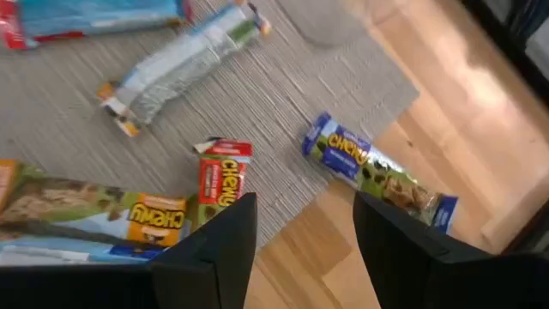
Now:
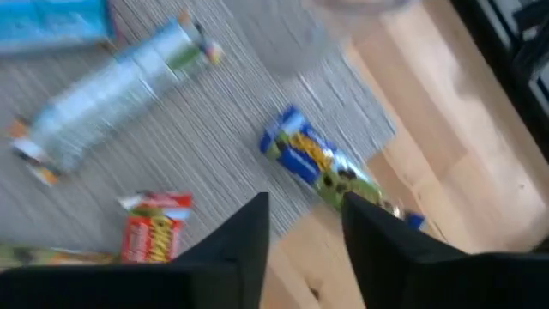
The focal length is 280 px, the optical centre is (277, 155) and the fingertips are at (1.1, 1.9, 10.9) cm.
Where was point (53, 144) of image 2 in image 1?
[137, 102]
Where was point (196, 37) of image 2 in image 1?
[251, 15]
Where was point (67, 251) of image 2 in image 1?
[147, 192]
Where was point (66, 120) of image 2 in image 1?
[149, 80]
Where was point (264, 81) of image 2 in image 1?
[305, 52]
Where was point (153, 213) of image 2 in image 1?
[224, 157]
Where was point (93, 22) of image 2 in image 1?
[168, 3]
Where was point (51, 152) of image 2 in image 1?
[134, 109]
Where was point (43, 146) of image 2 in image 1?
[128, 104]
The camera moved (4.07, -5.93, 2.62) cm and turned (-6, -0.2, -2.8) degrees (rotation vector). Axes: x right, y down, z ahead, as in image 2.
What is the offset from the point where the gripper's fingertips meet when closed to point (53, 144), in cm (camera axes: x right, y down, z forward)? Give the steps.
Match in image 1: (137, 102)
Lens distortion: small
Without the rotation = (137, 102) rotated by (6, 0.2, 2.8) degrees = (138, 64)
Parallax in x = 138 - 53 = 85 px
Pixels from centre = 138 - 277 = -139 px
Depth = (focal length × move right - pixels from centre × move ahead) / parallax = (280 × 4.07 - (-139) × 2.62) / 85 = (1139.6 - (-364.18)) / 85 = 1503.78 / 85 = 17.7 cm
Right of the camera ≈ -14.4 cm
Down from the camera ≈ -0.7 cm
Offset = (right, down, depth) - fingertips = (-14.4, -0.7, 17.7) - (1.1, 1.9, 10.9) = (-15.5, -2.6, 6.8) cm
Between the fingers? no
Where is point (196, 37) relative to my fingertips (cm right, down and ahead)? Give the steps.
Match in image 1: (251, 15)
Lens distortion: small
Without the rotation = (251, 15) rotated by (6, 0.2, 2.8) degrees = (258, -25)
Parallax in x = 258 - 196 = 62 px
Pixels from centre = 258 - 277 = -19 px
Depth = (focal length × move right - pixels from centre × move ahead) / parallax = (280 × 4.07 - (-19) × 2.62) / 62 = (1139.6 - (-49.78)) / 62 = 1189.38 / 62 = 19.2 cm
Right of the camera ≈ -5.7 cm
Down from the camera ≈ -8.2 cm
Offset = (right, down, depth) - fingertips = (-5.7, -8.2, 19.2) - (1.1, 1.9, 10.9) = (-6.8, -10.1, 8.3) cm
Between the fingers? no
